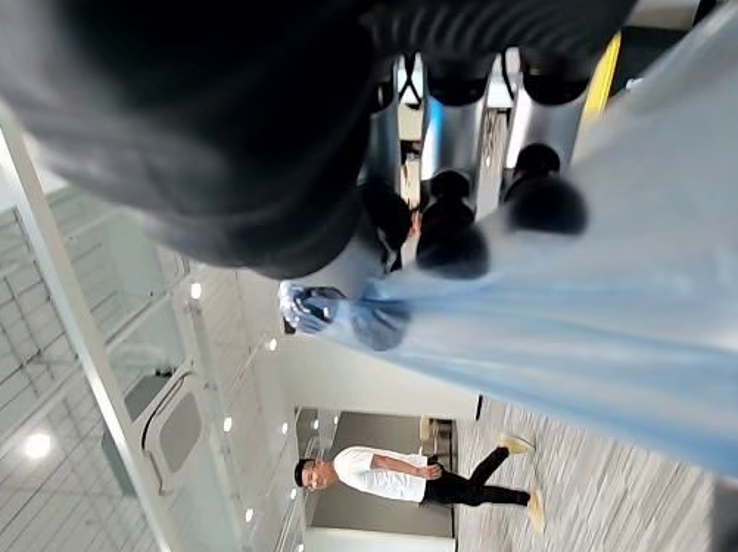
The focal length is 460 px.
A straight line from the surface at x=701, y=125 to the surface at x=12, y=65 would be 9.6 in long.
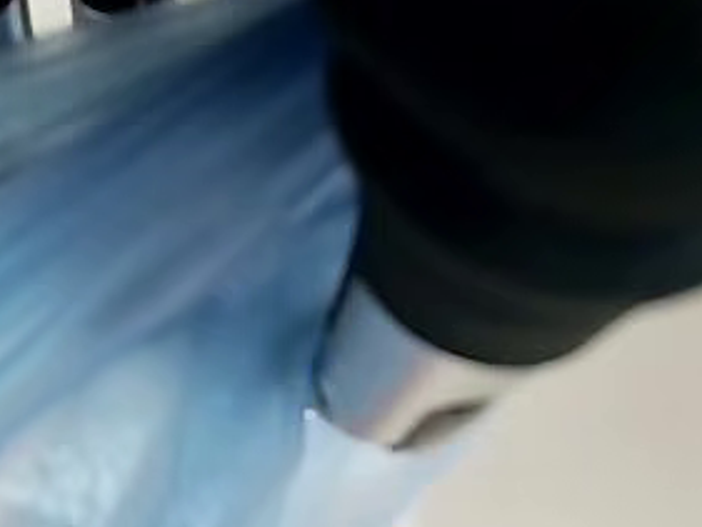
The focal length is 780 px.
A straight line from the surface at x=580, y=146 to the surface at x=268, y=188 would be 2.4 in long.
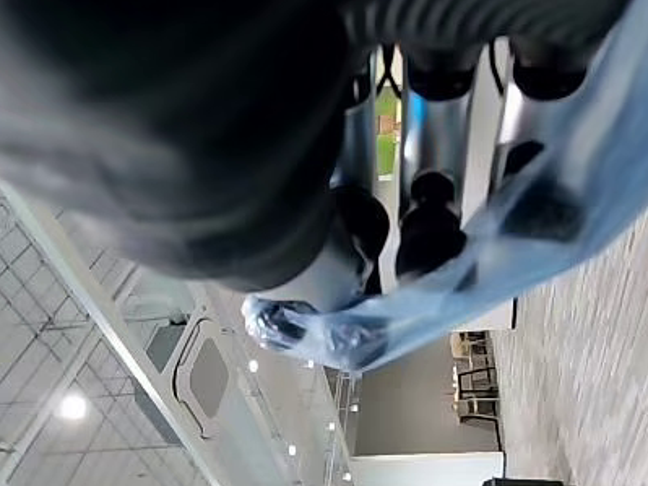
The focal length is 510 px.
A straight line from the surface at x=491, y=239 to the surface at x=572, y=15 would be 1.3 in long.
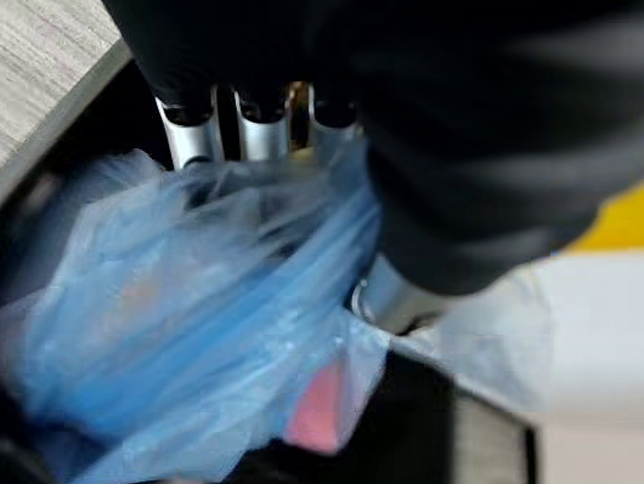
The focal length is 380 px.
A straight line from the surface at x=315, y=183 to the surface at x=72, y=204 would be 3.9 in long.
